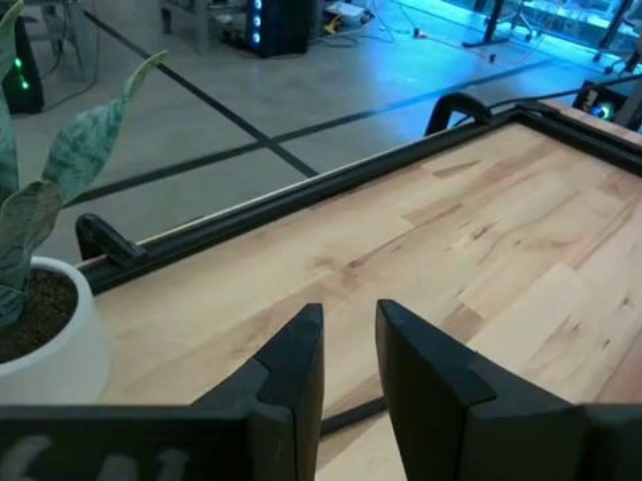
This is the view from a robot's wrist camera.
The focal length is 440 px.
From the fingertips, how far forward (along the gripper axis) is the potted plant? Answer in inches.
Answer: about 4.5 inches
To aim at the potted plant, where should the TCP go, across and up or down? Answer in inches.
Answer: left by 7.3 inches, down by 3.2 inches
